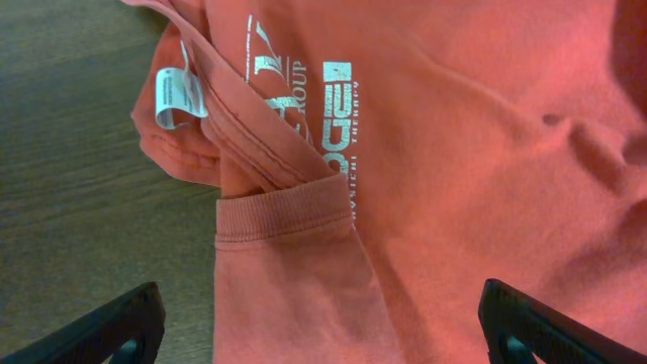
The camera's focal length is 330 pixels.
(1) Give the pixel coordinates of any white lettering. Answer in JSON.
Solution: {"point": [326, 111]}
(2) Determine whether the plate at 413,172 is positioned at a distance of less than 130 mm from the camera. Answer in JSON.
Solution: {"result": null}
